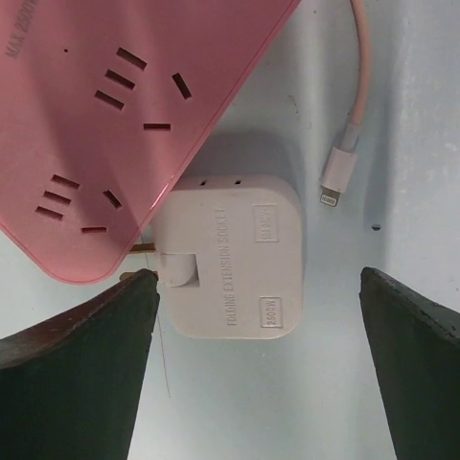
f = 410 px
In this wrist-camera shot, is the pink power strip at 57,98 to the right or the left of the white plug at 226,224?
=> left
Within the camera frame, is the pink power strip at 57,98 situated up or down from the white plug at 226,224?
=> up
